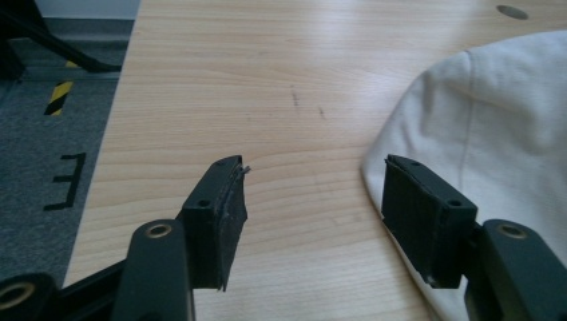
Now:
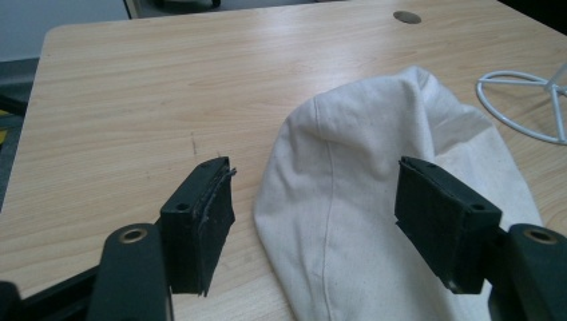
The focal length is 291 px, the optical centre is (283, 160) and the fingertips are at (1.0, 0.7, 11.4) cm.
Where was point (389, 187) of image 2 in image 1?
[548, 162]
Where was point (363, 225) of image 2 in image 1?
[505, 201]
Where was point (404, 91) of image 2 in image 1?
out of view
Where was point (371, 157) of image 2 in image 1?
[532, 124]
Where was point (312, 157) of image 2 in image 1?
[445, 119]
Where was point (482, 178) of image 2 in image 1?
out of view
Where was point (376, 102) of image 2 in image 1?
[558, 57]
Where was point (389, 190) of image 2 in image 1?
[548, 166]
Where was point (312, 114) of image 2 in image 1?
[466, 66]
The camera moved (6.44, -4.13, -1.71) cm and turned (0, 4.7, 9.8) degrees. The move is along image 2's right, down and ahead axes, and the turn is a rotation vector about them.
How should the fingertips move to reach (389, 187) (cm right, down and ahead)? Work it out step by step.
Same point in image 1: (548, 162)
Lens distortion: small
With the camera's turn undone = (548, 162) rotated by (0, -4.7, -9.8) degrees = (504, 122)
Disparity in x = 504 - 389 = 115 px
Pixels from centre = 504 - 283 = 221 px
Depth = (focal length * move right - pixels from centre * move ahead) / disparity = (291 * 6.44 - 221 * (-1.71)) / 115 = (1874.04 - (-377.91)) / 115 = 2251.95 / 115 = 19.6 cm
Right of the camera = (x - centre x) * depth / focal length = (389 - 283) * 19.6 / 291 = 7.1 cm
Down from the camera = (y - centre y) * depth / focal length = (187 - 160) * 19.6 / 291 = 1.8 cm
Offset = (right, down, depth) - fingertips = (7.1, 1.8, 19.6) - (1.0, 0.7, 11.4) = (6.1, 1.1, 8.2) cm
Between the fingers? no
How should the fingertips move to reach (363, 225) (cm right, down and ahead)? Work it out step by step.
Same point in image 1: (505, 201)
Lens distortion: small
With the camera's turn undone = (505, 201) rotated by (0, -4.7, -9.8) degrees = (473, 164)
Disparity in x = 473 - 363 = 110 px
Pixels from centre = 473 - 283 = 190 px
Depth = (focal length * move right - pixels from centre * move ahead) / disparity = (291 * 6.44 - 190 * (-1.71)) / 110 = (1874.04 - (-324.9)) / 110 = 2198.94 / 110 = 20.0 cm
Right of the camera = (x - centre x) * depth / focal length = (363 - 283) * 20.0 / 291 = 5.5 cm
Down from the camera = (y - centre y) * depth / focal length = (225 - 160) * 20.0 / 291 = 4.5 cm
Offset = (right, down, depth) - fingertips = (5.5, 4.5, 20.0) - (1.0, 0.7, 11.4) = (4.5, 3.8, 8.6) cm
Between the fingers? no
